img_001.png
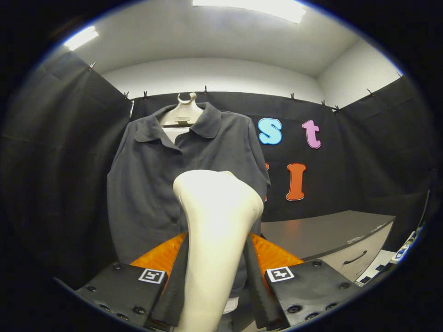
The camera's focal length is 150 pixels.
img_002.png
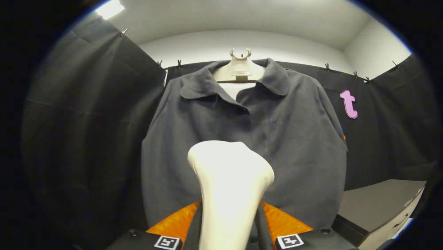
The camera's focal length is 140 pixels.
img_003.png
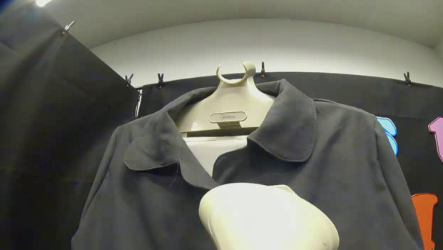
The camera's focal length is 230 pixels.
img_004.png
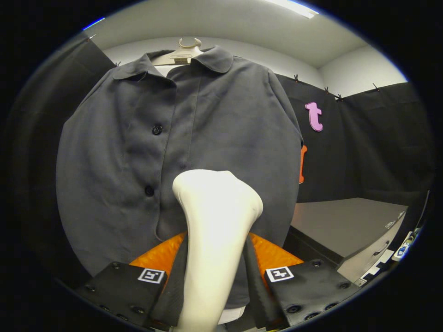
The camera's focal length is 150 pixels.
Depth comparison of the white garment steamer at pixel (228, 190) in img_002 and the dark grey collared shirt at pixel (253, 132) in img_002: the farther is the dark grey collared shirt.
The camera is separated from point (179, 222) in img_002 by 8.2 centimeters.
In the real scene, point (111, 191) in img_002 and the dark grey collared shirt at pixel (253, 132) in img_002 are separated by 81.1 centimeters, point to point.
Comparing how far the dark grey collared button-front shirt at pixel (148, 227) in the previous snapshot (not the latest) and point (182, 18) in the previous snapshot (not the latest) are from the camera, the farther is point (182, 18) in the previous snapshot (not the latest).
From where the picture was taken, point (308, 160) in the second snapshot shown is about 24.4 centimeters away.
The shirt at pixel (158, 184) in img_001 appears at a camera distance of 37.8 centimeters.
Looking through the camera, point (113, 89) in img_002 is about 67.5 centimeters away.
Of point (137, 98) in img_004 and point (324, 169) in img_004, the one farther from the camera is point (324, 169) in img_004.
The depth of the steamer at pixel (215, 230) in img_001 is 11.2 centimeters.
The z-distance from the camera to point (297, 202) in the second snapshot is 21.6 centimeters.
